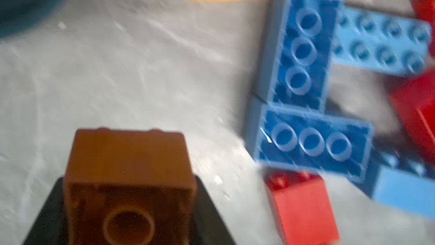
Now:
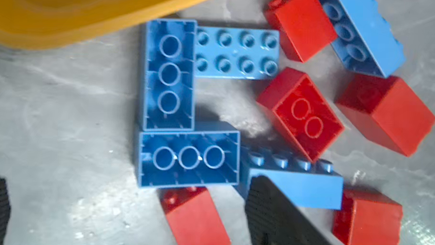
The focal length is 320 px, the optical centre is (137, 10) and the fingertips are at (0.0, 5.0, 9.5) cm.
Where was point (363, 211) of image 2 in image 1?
out of view
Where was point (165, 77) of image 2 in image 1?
[298, 54]
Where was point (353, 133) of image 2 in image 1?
out of view
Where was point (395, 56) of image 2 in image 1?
out of view
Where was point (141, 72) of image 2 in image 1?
[268, 45]
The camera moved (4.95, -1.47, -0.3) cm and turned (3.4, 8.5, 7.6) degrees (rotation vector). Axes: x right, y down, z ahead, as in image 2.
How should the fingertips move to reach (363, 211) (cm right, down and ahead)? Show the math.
Match in image 1: out of view, so can't triangulate
Estimated depth ≈ 21.9 cm
Right of the camera ≈ 15.6 cm
Down from the camera ≈ 12.9 cm
From the fingertips = (right, down, depth) − fingertips = (15.6, 12.9, 21.9) − (0.0, 5.0, 9.5) = (15.6, 7.9, 12.4) cm
Between the fingers? no
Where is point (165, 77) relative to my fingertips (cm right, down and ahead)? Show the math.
Match in image 1: (298, 54)
Lens distortion: small
With the camera's turn undone = (298, 54) rotated by (-3.4, -8.5, -7.6) degrees = (249, 53)
Shift in x = 249 − 165 = 84 px
Pixels from centre = 249 − 137 = 112 px
Depth = (focal length × move right − pixels from centre × move ahead) ÷ shift = (320 × 4.95 − 112 × (-0.3)) ÷ 84 = (1584 − (-33.6)) ÷ 84 = 1617.6 ÷ 84 = 19.3 cm
Right of the camera ≈ 1.7 cm
Down from the camera ≈ 3.8 cm
From the fingertips = (right, down, depth) − fingertips = (1.7, 3.8, 19.3) − (0.0, 5.0, 9.5) = (1.7, -1.2, 9.8) cm
Between the fingers? no
